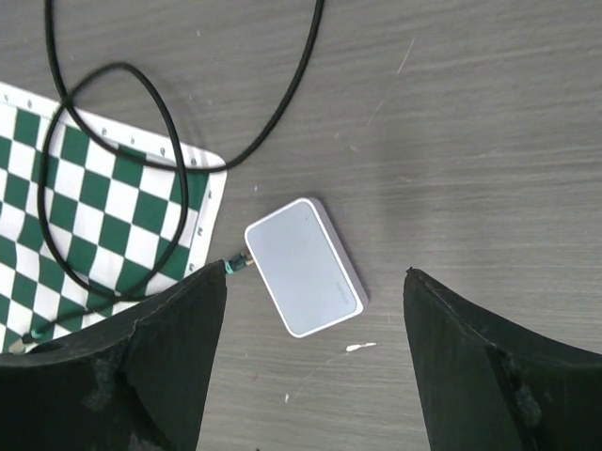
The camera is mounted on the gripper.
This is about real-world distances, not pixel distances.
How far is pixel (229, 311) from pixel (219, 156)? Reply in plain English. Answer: Somewhere around 146mm.
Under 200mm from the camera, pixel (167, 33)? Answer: No
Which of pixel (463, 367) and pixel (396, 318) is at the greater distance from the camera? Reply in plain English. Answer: Probably pixel (396, 318).
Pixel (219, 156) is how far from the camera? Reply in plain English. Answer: I'd estimate 379mm.
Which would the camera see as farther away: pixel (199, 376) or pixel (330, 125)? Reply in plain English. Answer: Pixel (330, 125), I'd say.
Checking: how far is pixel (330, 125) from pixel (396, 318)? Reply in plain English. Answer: 170mm
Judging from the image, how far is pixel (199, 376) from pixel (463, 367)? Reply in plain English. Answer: 75mm or so.
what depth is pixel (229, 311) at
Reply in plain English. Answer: The depth is 390mm.
